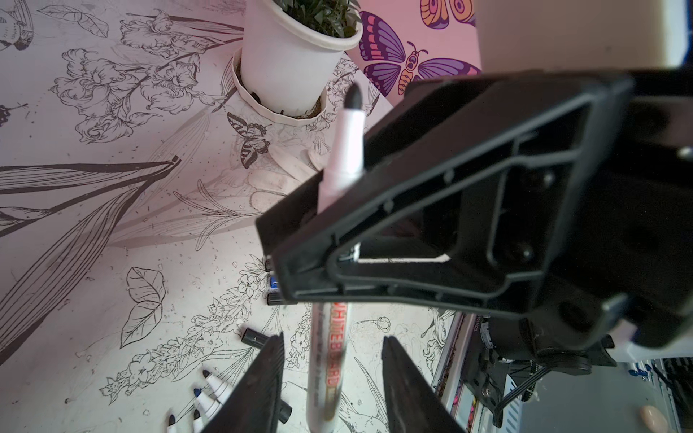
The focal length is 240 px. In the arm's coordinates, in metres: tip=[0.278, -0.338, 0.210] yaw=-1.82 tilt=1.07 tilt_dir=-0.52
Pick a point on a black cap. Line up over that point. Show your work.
Black cap: pixel (253, 339)
Spot straight below the gripper: (335, 349)
Gap right in the picture ≈ -0.002 m
Gap up in the picture ≈ 0.018 m
Picture right, in the arm's axes = (cos(yaw), sin(yaw)) = (cos(-1.82), sin(-1.82)) = (-0.247, -0.969)
Picture up, in the arm's axes = (-sin(yaw), cos(yaw)) = (0.969, -0.247)
Move = gap right · picture right + gap up · picture up = -0.002 · (-0.247, -0.969) + 0.018 · (0.969, -0.247) = (0.018, -0.003) m
Goal = tip + move = (0.278, -0.338) + (0.018, -0.003) = (0.296, -0.341) m
Length of the move = √(0.018² + (-0.003)²) = 0.018 m
Lined up already (within 0.02 m)? 0.018 < 0.02, so yes
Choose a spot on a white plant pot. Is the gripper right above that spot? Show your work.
White plant pot: pixel (292, 56)
Spot straight below the gripper: (335, 349)
Gap right in the picture ≈ -0.021 m
Gap up in the picture ≈ 0.313 m
Picture right, in the arm's axes = (cos(yaw), sin(yaw)) = (cos(-1.82), sin(-1.82)) = (-0.247, -0.969)
Picture up, in the arm's axes = (-sin(yaw), cos(yaw)) = (0.969, -0.247)
Move = gap right · picture right + gap up · picture up = -0.021 · (-0.247, -0.969) + 0.313 · (0.969, -0.247) = (0.308, -0.057) m
Goal = tip + move = (0.278, -0.338) + (0.308, -0.057) = (0.586, -0.395) m
Length of the move = √(0.308² + (-0.057)²) = 0.313 m
Lined up (within 0.02 m)? 0.313 ≥ 0.02, so no
